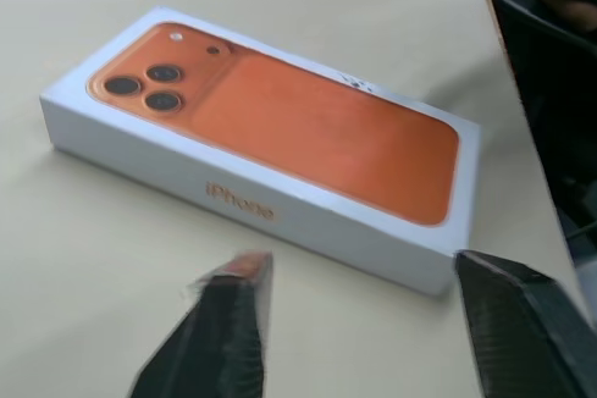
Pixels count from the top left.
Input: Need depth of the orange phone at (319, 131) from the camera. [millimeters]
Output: 214 millimeters, roughly.
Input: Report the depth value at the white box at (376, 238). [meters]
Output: I'd say 0.189 meters.
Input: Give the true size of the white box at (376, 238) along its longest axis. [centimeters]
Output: It measures roughly 18.1 centimeters.
